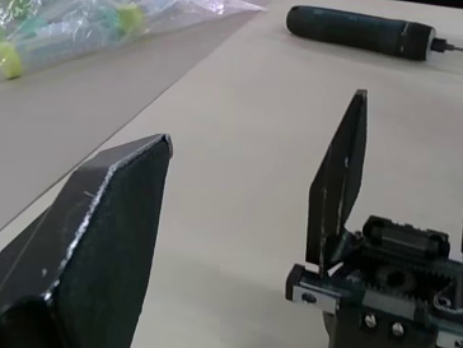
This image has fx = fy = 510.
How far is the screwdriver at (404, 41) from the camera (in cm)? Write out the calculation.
Real size ≈ 3.7 cm
Opposite edges: (402, 56), (408, 22)
Size in the image = √((408 - 402)² + (56 - 22)²) = 35 px
Depth = focal length · real size / size in the image = 510 · 3.7 / 35 = 53.9 cm
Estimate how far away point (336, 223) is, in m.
0.19
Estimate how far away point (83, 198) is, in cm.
7.0
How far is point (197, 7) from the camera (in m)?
0.62
